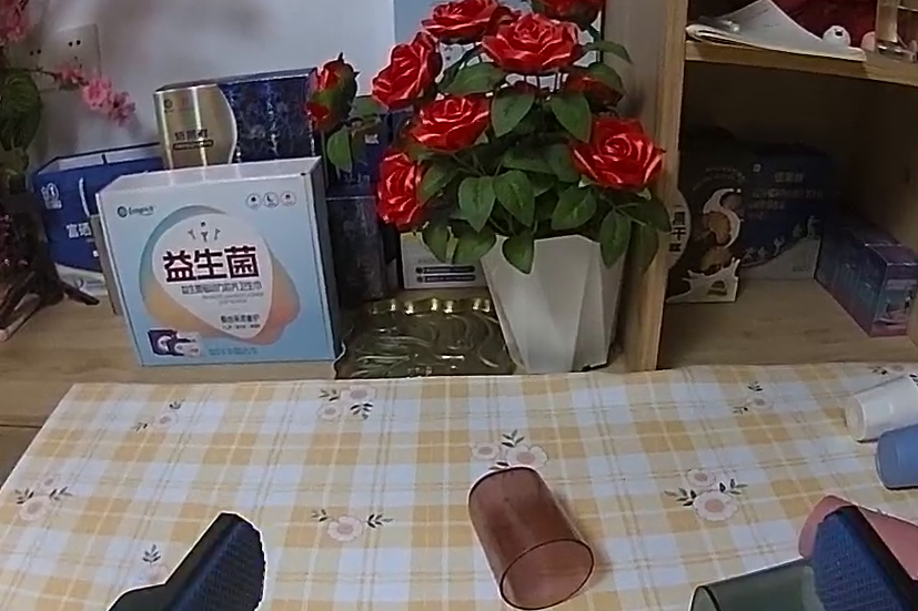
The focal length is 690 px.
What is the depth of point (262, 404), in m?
0.677
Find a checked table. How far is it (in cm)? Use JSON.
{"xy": [340, 448], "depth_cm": 61.7}
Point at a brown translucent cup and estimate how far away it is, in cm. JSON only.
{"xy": [531, 539], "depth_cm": 43.8}
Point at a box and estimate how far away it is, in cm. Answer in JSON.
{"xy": [229, 282], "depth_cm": 74.1}
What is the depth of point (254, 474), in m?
0.579
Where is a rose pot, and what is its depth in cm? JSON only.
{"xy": [551, 304], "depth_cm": 70.8}
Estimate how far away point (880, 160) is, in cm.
90.4
